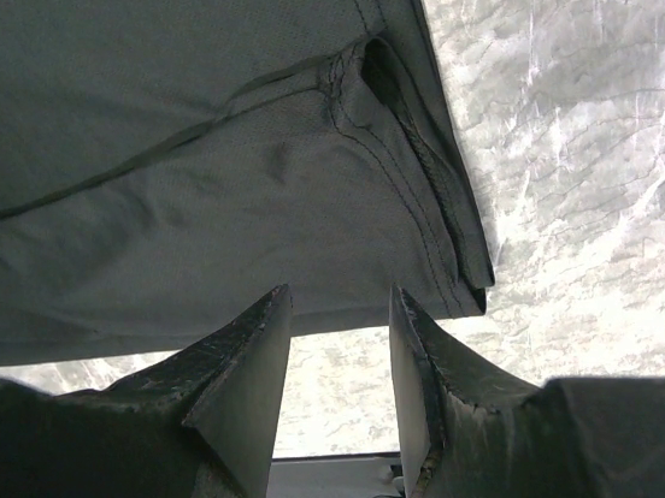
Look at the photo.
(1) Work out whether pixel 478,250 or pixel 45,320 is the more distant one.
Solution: pixel 45,320
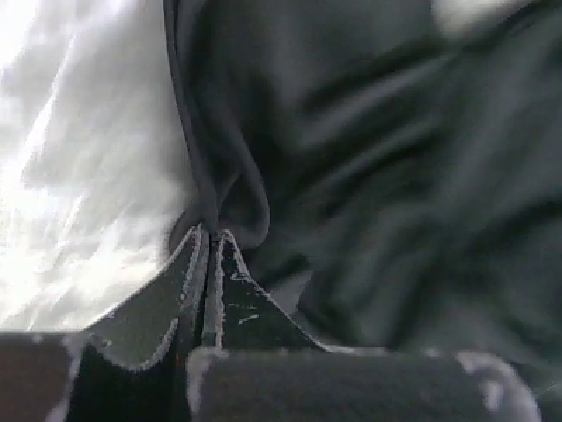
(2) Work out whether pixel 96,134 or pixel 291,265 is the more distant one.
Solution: pixel 291,265
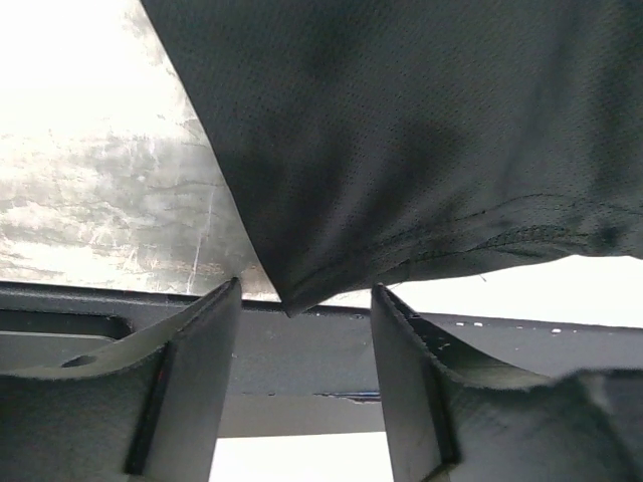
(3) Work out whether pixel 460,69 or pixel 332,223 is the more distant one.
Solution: pixel 332,223
